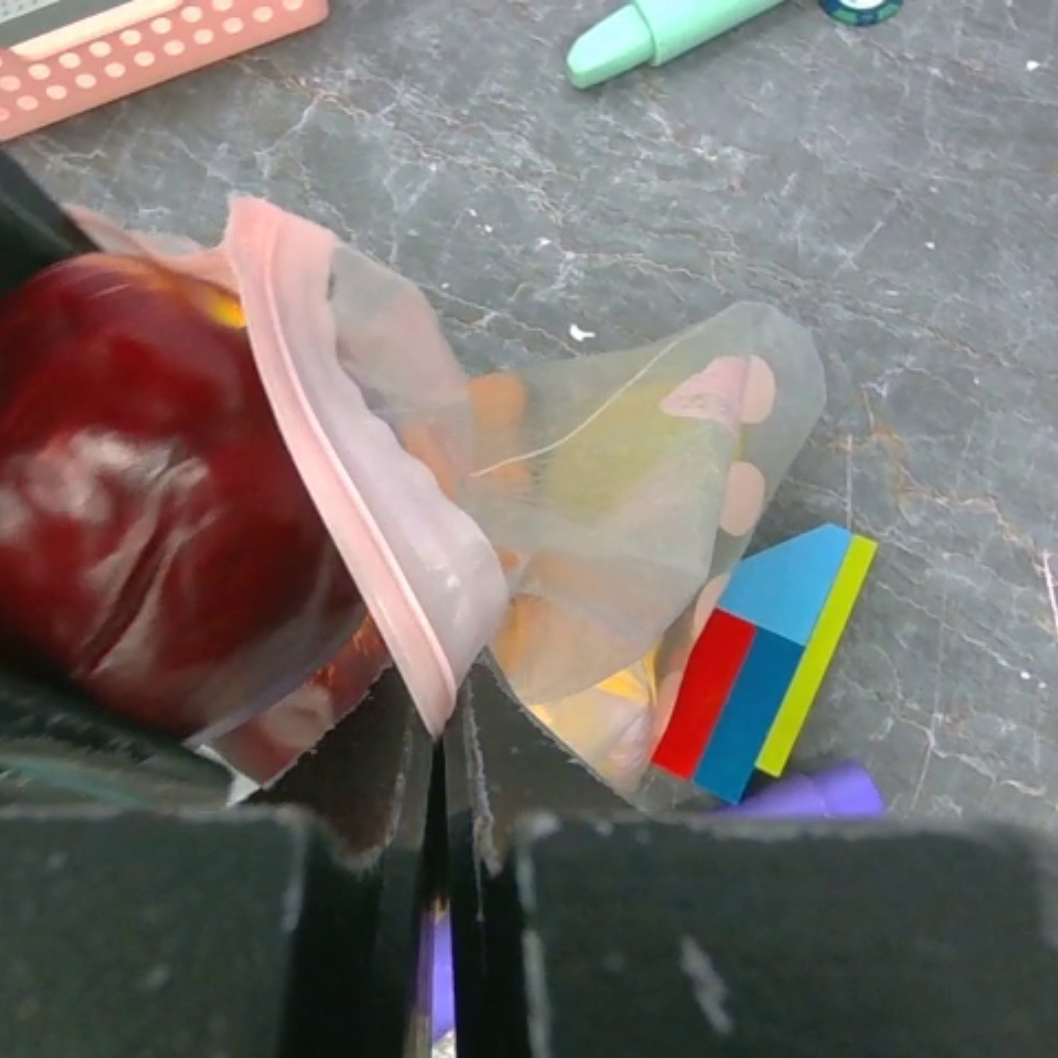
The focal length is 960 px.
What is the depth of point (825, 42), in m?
0.428
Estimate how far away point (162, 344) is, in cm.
12.4
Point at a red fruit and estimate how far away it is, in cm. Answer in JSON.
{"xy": [115, 560], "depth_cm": 11.8}
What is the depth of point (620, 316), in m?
0.416
